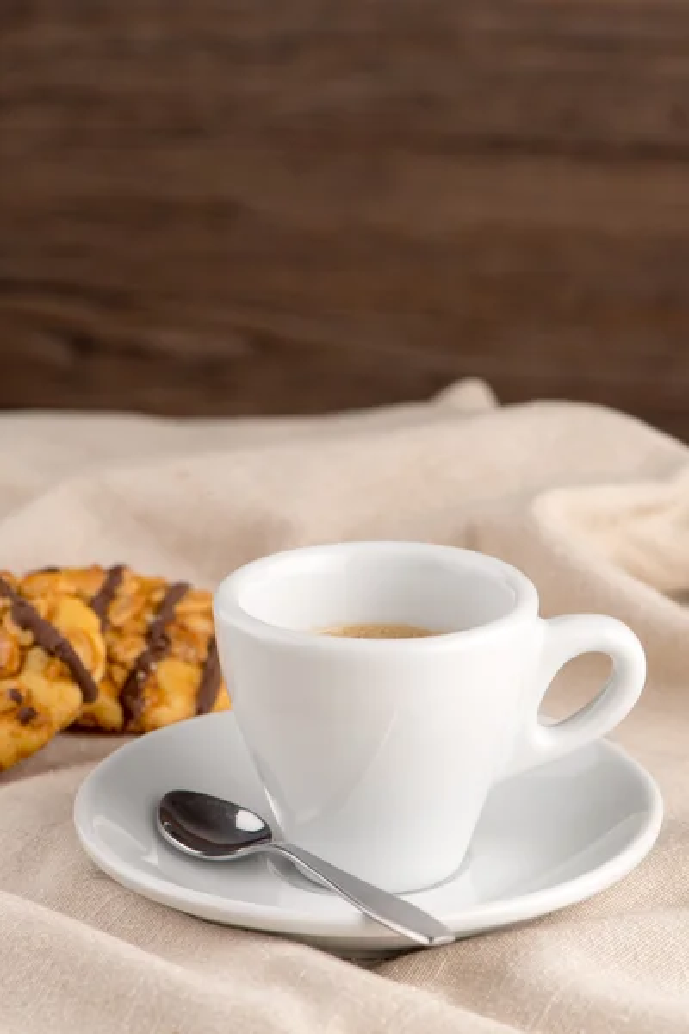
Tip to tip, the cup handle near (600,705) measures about 38 mm.
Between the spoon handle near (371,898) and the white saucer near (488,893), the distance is 34 mm.
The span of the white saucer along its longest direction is 116 mm.
